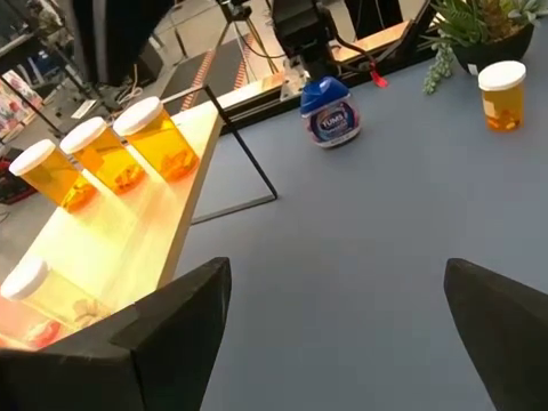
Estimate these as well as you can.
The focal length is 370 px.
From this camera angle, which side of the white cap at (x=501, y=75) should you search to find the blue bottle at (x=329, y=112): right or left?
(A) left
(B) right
(A)
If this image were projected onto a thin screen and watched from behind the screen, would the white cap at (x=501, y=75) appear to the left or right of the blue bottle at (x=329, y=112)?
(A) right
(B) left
(B)
